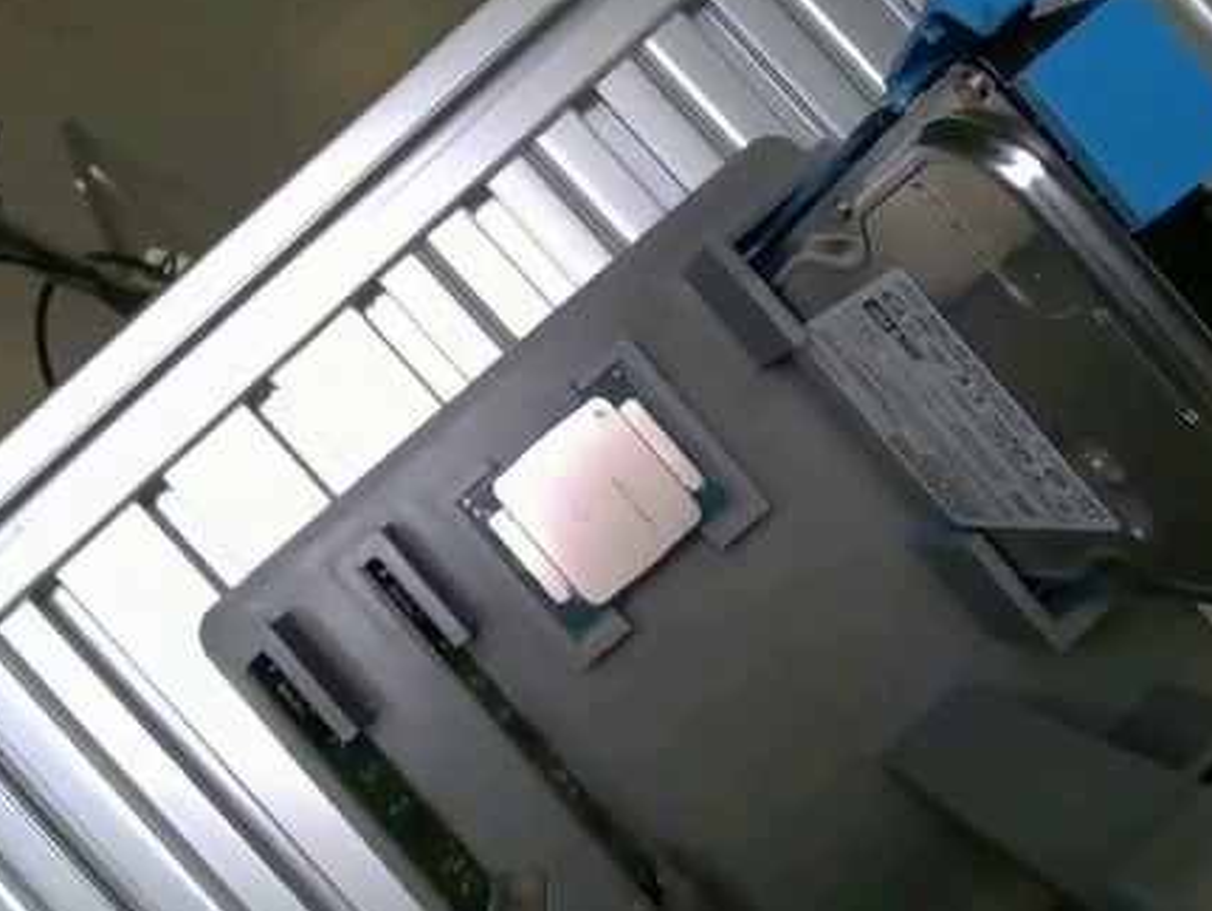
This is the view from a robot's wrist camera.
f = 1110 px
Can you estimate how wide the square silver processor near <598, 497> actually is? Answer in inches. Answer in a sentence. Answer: Side to side, the width of the square silver processor near <598, 497> is about 2.0 in.
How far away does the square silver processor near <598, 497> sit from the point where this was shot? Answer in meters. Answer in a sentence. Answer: The square silver processor near <598, 497> sits 0.280 m from the camera.
